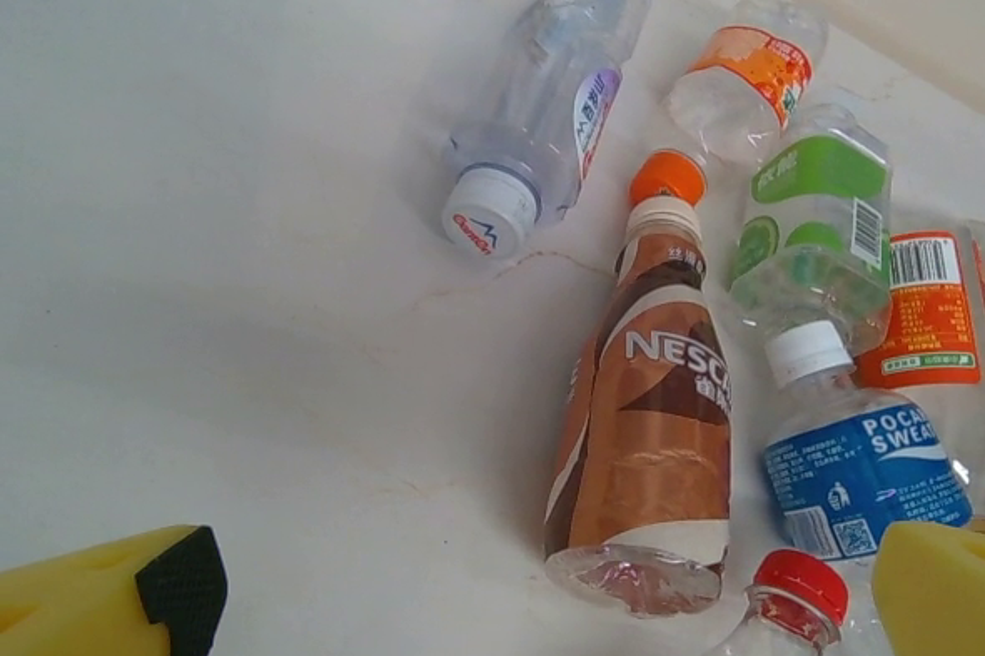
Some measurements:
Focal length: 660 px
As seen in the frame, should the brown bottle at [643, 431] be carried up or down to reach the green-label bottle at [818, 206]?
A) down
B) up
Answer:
B) up
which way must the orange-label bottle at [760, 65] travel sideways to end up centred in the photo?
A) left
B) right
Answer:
A) left
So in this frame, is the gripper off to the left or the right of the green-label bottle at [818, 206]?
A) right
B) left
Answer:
B) left
